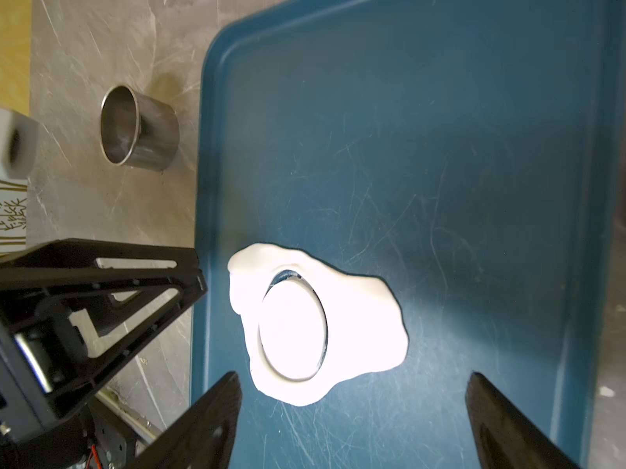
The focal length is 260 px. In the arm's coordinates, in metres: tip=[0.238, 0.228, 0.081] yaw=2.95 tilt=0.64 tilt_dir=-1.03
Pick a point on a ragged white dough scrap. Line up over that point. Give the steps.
Ragged white dough scrap: pixel (360, 344)
Spot straight below the gripper: (402, 328)
Offset right in the picture ~ -0.026 m
Offset up in the picture ~ -0.013 m
Picture right, in the arm's axes = (cos(yaw), sin(yaw)) = (cos(2.95), sin(2.95)) = (-0.982, 0.190)
Picture up, in the arm's axes = (-sin(yaw), cos(yaw)) = (-0.190, -0.982)
Move = offset right * picture right + offset up * picture up = -0.026 * (-0.982, 0.190) + (-0.013) * (-0.190, -0.982) = (0.028, 0.008) m
Target = tip + move = (0.238, 0.228) + (0.028, 0.008) = (0.266, 0.236) m
Distance to move = sqrt(0.028**2 + 0.008**2) = 0.029 m
Already lined up (within 0.02 m)? 0.029 >= 0.02, so no
